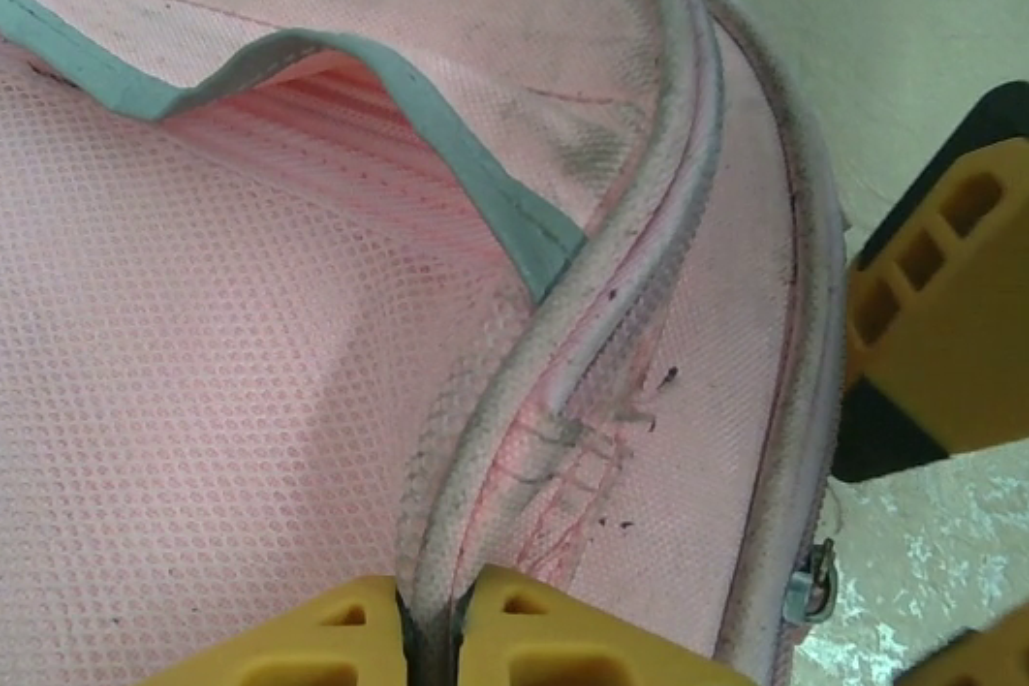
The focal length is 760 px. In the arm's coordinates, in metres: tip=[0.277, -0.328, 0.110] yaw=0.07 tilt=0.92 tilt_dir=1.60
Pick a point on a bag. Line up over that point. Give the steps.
Bag: pixel (101, 357)
Spot straight below the gripper: (426, 606)
Gap right in the picture ≈ -0.054 m
Gap up in the picture ≈ 0.042 m
Picture right, in the arm's axes = (cos(yaw), sin(yaw)) = (cos(0.07), sin(0.07)) = (0.998, 0.070)
Picture up, in the arm's axes = (-sin(yaw), cos(yaw)) = (-0.070, 0.998)
Move = gap right × picture right + gap up × picture up = -0.054 × (0.998, 0.070) + 0.042 × (-0.070, 0.998) = (-0.057, 0.038) m
New position = tip + move = (0.277, -0.328) + (-0.057, 0.038) = (0.220, -0.290) m
Distance to move = √((-0.057)² + 0.038²) = 0.069 m
Lined up before moving (within 0.02 m)? 0.069 ≥ 0.02, so no
